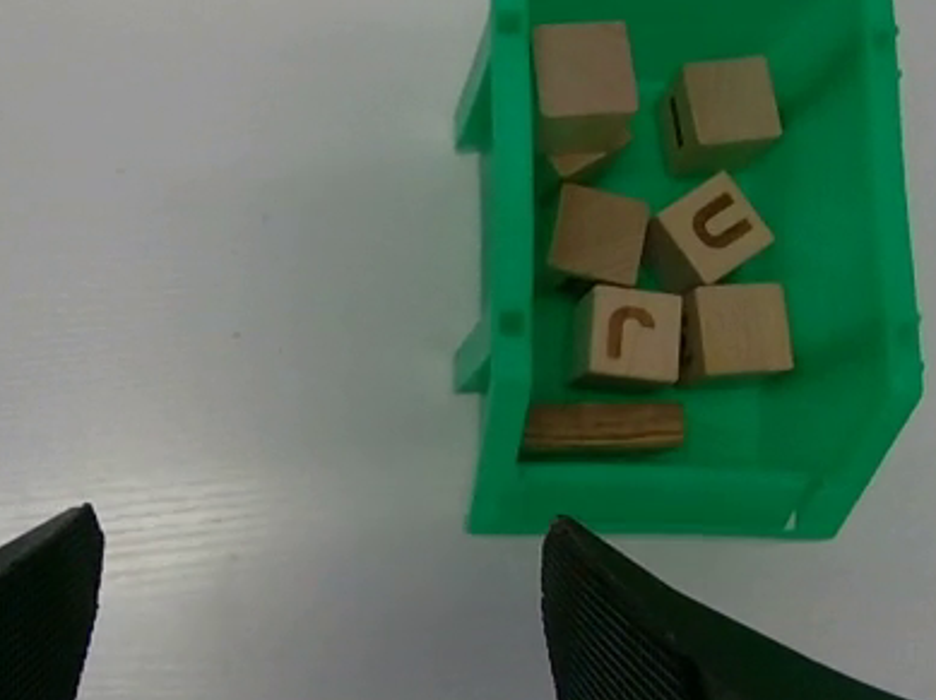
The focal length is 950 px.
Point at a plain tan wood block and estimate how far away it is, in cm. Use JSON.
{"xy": [732, 323], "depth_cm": 30.3}
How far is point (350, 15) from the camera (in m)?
0.348
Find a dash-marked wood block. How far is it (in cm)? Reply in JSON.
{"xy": [718, 114], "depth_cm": 31.5}
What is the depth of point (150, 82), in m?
0.340
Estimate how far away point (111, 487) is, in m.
0.318
